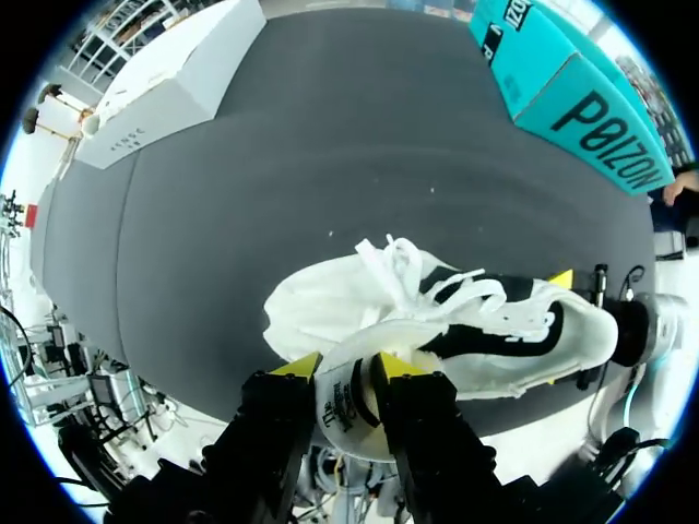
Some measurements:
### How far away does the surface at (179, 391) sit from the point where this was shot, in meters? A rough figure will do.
0.22 m

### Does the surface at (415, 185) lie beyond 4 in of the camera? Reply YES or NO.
YES

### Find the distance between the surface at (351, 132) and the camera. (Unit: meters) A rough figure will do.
0.21 m

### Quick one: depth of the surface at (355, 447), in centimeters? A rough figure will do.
8 cm

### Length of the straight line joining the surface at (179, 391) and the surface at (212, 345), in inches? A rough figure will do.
5 in

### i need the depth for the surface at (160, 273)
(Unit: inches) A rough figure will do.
9 in

